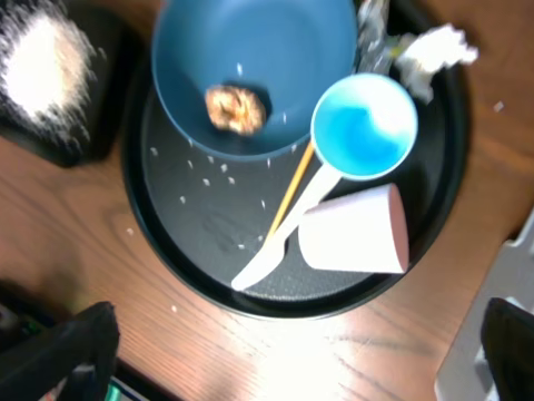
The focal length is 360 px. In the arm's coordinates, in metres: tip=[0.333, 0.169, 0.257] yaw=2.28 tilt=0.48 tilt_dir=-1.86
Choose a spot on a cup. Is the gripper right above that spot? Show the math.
Cup: at (353, 238)
Where the gripper would land: (367, 236)
Offset right in the image ≈ -0.012 m
Offset up in the image ≈ -0.003 m
Image right, in the arm's axes = (cos(yaw), sin(yaw)) = (cos(2.28), sin(2.28)) = (-0.651, 0.759)
Image up, in the arm's axes = (-sin(yaw), cos(yaw)) = (-0.759, -0.651)
Move = offset right · image right + offset up · image up = -0.012 · (-0.651, 0.759) + (-0.003) · (-0.759, -0.651) = (0.010, -0.007) m
Target = tip + move = (0.333, 0.169) + (0.010, -0.007) = (0.343, 0.162) m
Distance to move = √(0.010² + (-0.007)²) = 0.012 m
Lined up (within 0.02 m)? 0.012 < 0.02, so yes
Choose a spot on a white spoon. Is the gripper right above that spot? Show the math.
White spoon: at (269, 256)
Where the gripper would land: (367, 236)
Offset right in the image ≈ -0.107 m
Offset up in the image ≈ -0.036 m
Image right, in the arm's axes = (cos(yaw), sin(yaw)) = (cos(2.28), sin(2.28)) = (-0.651, 0.759)
Image up, in the arm's axes = (-sin(yaw), cos(yaw)) = (-0.759, -0.651)
Move = offset right · image right + offset up · image up = -0.107 · (-0.651, 0.759) + (-0.036) · (-0.759, -0.651) = (0.097, -0.058) m
Target = tip + move = (0.333, 0.169) + (0.097, -0.058) = (0.430, 0.111) m
Distance to move = √(0.097² + (-0.058)²) = 0.113 m
Lined up (within 0.02 m)? 0.113 ≥ 0.02, so no
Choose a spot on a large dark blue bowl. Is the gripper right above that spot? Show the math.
Large dark blue bowl: at (272, 46)
Where the gripper would land: (367, 236)
Offset right in the image ≈ -0.105 m
Offset up in the image ≈ 0.182 m
Image right, in the arm's axes = (cos(yaw), sin(yaw)) = (cos(2.28), sin(2.28)) = (-0.651, 0.759)
Image up, in the arm's axes = (-sin(yaw), cos(yaw)) = (-0.759, -0.651)
Move = offset right · image right + offset up · image up = -0.105 · (-0.651, 0.759) + 0.182 · (-0.759, -0.651) = (-0.070, -0.198) m
Target = tip + move = (0.333, 0.169) + (-0.070, -0.198) = (0.263, -0.029) m
Distance to move = √((-0.070)² + (-0.198)²) = 0.210 m
Lined up (within 0.02 m)? 0.210 ≥ 0.02, so no
